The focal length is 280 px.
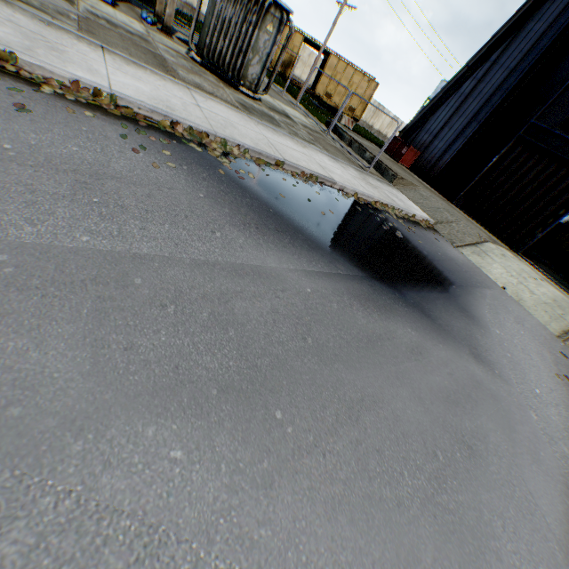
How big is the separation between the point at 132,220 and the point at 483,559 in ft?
14.4

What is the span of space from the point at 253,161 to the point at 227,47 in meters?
6.97

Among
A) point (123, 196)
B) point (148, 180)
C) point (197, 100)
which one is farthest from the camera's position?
point (197, 100)

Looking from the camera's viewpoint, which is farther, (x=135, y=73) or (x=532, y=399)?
(x=135, y=73)

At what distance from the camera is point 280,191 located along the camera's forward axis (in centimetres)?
597

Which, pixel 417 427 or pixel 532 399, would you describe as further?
pixel 532 399

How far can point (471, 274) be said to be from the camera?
9.47 metres

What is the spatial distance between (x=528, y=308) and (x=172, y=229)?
38.8 feet

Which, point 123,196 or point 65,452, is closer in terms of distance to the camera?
point 65,452

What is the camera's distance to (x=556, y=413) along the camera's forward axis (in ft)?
16.2

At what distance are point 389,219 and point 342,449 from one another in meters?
8.26

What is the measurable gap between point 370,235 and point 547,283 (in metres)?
10.8

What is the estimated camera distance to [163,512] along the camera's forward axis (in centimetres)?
153

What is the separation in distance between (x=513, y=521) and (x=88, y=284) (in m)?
4.40

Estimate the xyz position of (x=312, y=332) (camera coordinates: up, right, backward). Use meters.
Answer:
(-0.54, 0.32, -3.23)

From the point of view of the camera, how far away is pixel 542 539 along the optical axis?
274 centimetres

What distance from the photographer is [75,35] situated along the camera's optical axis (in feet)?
19.4

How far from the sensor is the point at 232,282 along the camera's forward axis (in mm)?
3154

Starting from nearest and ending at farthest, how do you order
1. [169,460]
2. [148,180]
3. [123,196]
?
1. [169,460]
2. [123,196]
3. [148,180]

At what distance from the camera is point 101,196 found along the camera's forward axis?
122 inches

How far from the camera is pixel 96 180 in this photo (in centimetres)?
323

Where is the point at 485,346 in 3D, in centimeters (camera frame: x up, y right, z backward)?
(-120, 393, -555)

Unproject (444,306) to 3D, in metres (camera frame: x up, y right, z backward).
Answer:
(-0.46, 3.35, -5.98)
